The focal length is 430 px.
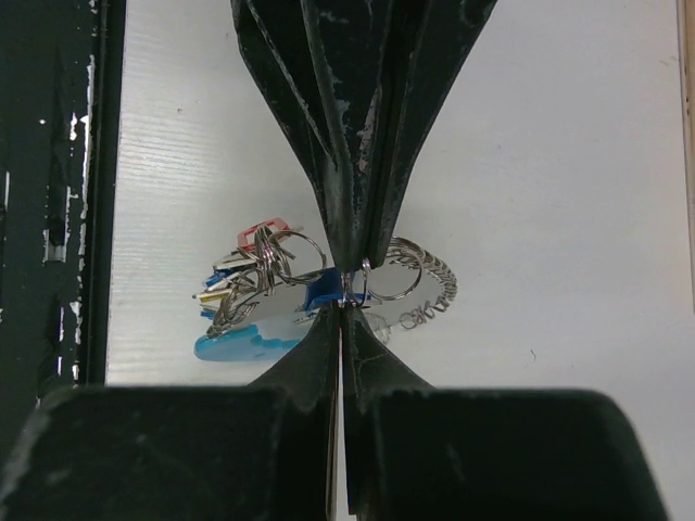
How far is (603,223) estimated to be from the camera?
361mm

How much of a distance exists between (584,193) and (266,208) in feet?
0.87

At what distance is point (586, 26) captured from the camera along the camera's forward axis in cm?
35.8

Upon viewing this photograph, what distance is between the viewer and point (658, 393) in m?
0.38

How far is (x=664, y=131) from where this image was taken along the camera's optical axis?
0.38m

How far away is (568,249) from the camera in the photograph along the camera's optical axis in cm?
35.0

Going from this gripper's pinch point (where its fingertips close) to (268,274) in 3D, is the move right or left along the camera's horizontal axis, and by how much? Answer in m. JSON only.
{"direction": "left", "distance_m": 0.027}

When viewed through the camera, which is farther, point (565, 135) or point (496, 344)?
point (565, 135)

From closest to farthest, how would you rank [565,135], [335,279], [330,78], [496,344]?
1. [330,78]
2. [335,279]
3. [496,344]
4. [565,135]

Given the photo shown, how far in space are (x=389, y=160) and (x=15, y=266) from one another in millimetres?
235

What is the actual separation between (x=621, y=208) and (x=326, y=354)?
372 mm

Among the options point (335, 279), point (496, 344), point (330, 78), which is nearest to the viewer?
point (330, 78)

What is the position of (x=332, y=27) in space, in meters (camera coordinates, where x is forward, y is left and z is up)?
(0.076, 0.003, 0.042)

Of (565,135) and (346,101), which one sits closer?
(346,101)

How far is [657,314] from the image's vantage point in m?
0.38

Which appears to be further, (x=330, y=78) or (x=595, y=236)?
(x=595, y=236)

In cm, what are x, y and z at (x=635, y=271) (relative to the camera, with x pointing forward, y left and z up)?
(37.2, -25.5, -0.9)

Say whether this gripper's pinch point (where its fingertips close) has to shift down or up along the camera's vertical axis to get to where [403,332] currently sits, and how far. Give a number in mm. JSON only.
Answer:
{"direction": "down", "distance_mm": 34}

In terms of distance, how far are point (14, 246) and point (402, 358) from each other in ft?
0.81

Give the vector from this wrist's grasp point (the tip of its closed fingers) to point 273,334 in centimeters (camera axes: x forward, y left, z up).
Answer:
(3.3, 3.0, -1.5)

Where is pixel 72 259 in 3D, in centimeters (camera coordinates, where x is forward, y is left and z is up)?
(24.2, 15.9, 0.1)

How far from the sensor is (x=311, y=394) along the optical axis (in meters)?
0.07

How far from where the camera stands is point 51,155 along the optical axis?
0.24 metres

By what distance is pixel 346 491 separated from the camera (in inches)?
2.74

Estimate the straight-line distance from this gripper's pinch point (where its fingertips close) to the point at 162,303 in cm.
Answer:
15.5

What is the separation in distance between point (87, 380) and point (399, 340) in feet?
0.65

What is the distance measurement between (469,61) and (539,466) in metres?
0.35
